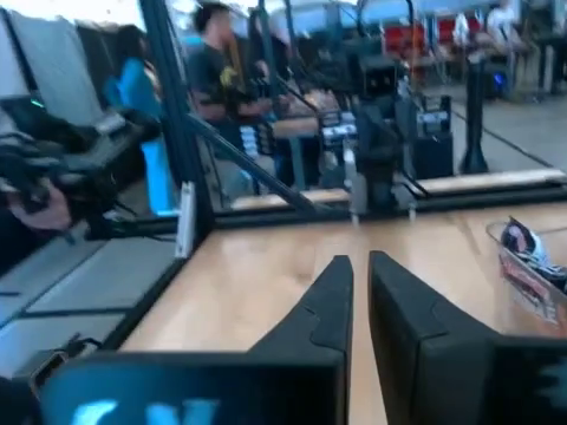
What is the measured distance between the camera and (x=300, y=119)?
200.6cm

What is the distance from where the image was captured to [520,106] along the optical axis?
4.621 metres

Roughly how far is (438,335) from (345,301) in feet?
0.065

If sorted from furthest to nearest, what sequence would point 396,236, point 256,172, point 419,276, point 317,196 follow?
1. point 317,196
2. point 256,172
3. point 396,236
4. point 419,276

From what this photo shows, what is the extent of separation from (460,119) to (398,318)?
12.846 ft

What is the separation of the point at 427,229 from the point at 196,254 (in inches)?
15.98

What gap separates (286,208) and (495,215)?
38.9cm

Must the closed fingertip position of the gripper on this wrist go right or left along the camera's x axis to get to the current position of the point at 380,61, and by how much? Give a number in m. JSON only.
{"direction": "right", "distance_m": 0.112}

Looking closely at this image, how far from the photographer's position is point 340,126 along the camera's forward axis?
1.740ft

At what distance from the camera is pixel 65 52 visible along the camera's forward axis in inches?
122.38

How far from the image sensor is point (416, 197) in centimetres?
72.1

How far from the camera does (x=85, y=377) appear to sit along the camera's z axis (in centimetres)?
3.6

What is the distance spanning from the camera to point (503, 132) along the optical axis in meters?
3.760

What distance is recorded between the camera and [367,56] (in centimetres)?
52.5

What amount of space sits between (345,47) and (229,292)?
1.285 ft

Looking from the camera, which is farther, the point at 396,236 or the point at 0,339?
the point at 0,339

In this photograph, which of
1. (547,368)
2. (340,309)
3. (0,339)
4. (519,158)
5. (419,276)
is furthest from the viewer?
(519,158)

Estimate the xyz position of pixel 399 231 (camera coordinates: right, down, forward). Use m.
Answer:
(0.201, 0.034, 0.647)

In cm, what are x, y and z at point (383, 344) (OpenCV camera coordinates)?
(2.2, 2.9, 8.2)

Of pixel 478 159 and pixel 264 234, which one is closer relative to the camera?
pixel 264 234

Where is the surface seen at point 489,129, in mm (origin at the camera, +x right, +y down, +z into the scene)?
(2235, -903, 3980)

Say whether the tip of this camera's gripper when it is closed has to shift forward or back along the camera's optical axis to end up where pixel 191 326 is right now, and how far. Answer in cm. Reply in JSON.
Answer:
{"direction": "forward", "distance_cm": 39.0}

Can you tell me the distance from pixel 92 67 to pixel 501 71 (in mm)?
4157

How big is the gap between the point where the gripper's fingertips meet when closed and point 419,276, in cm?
44.2

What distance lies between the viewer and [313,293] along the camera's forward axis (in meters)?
0.081

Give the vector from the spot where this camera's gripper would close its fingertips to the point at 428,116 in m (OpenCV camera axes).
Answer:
(0.186, -0.155, 0.420)
